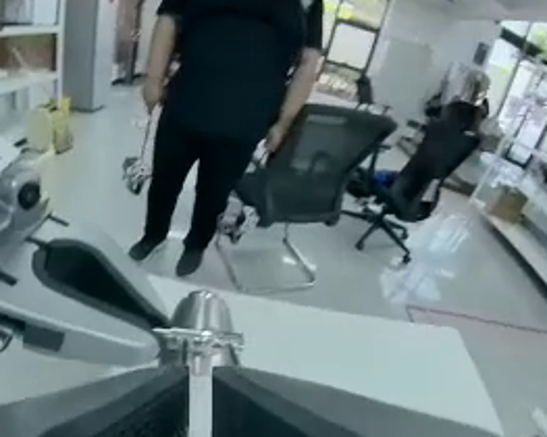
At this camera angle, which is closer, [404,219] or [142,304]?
[142,304]

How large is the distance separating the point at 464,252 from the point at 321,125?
2183mm

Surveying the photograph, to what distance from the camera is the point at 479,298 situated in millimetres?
2208

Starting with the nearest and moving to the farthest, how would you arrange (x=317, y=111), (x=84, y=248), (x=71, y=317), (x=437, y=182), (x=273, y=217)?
1. (x=71, y=317)
2. (x=84, y=248)
3. (x=317, y=111)
4. (x=273, y=217)
5. (x=437, y=182)

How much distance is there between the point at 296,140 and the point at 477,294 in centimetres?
192.5

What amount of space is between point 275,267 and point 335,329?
53.14 inches

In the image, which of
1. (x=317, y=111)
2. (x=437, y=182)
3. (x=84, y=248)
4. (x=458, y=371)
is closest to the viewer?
(x=84, y=248)

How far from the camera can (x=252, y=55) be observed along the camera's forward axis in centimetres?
102.4

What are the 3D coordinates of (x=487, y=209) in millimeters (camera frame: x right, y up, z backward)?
(2388, 90, -3317)

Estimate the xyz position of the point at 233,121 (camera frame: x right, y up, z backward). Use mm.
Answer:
(-140, 364, -1145)

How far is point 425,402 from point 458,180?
4.353 m

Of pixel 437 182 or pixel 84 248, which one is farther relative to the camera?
pixel 437 182

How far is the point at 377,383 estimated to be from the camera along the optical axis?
46.9 centimetres

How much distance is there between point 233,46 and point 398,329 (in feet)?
3.180

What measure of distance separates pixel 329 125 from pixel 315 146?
116mm

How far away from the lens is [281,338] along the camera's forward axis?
19.14 inches

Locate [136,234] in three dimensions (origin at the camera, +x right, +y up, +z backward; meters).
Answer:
(-0.822, -0.100, -1.772)

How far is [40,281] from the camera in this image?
146 millimetres

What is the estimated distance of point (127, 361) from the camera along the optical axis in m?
0.156

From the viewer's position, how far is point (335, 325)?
0.541 metres

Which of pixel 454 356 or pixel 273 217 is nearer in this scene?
pixel 454 356

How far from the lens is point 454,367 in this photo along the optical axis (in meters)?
0.542

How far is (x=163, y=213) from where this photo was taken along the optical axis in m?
1.480
